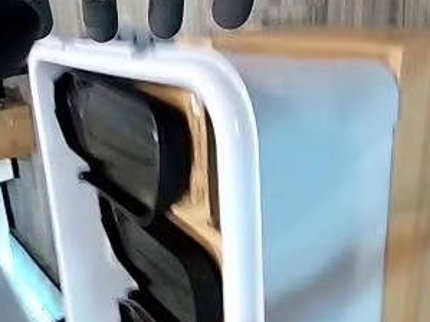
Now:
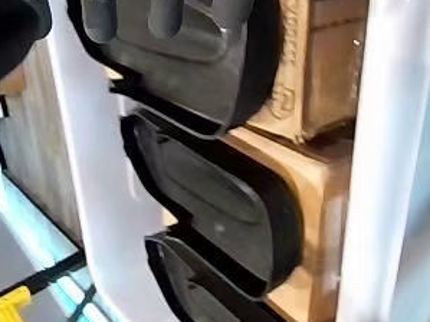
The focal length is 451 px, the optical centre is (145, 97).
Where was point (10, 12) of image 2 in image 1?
on the gripper
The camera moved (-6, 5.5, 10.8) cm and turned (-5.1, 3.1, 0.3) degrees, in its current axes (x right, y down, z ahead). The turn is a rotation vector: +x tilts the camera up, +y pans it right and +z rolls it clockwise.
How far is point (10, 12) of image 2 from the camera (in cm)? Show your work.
In image 1: it moves with the camera, so can't triangulate
Depth by eye: about 6.2 cm
